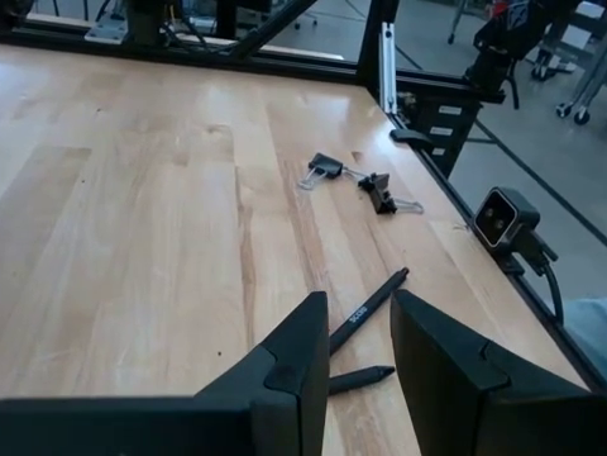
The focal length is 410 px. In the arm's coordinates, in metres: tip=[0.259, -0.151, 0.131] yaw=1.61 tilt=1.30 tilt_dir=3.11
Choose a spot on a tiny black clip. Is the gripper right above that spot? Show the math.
Tiny black clip: pixel (372, 183)
Going straight down, the gripper lands: below the picture
Error right in the picture ≈ 0.075 m
Error up in the picture ≈ 0.303 m
Picture right, in the arm's axes = (cos(yaw), sin(yaw)) = (cos(1.61), sin(1.61)) = (-0.039, 0.999)
Picture up, in the arm's axes = (-sin(yaw), cos(yaw)) = (-0.999, -0.039)
Move = error right × picture right + error up × picture up = 0.075 × (-0.039, 0.999) + 0.303 × (-0.999, -0.039) = (-0.306, 0.063) m
Goal = tip + move = (0.259, -0.151) + (-0.306, 0.063) = (-0.047, -0.088) m
Length of the move = √((-0.306)² + 0.063²) = 0.312 m
Lined up (within 0.02 m)? 0.312 ≥ 0.02, so no
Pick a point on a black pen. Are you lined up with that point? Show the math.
Black pen: pixel (372, 304)
Going straight down, the gripper lands: below the picture
Error right in the picture ≈ 0.059 m
Error up in the picture ≈ 0.135 m
Picture right, in the arm's axes = (cos(yaw), sin(yaw)) = (cos(1.61), sin(1.61)) = (-0.039, 0.999)
Picture up, in the arm's axes = (-sin(yaw), cos(yaw)) = (-0.999, -0.039)
Move = error right × picture right + error up × picture up = 0.059 × (-0.039, 0.999) + 0.135 × (-0.999, -0.039) = (-0.137, 0.054) m
Goal = tip + move = (0.259, -0.151) + (-0.137, 0.054) = (0.122, -0.097) m
Length of the move = √((-0.137)² + 0.054²) = 0.147 m
Lined up (within 0.02 m)? 0.147 ≥ 0.02, so no
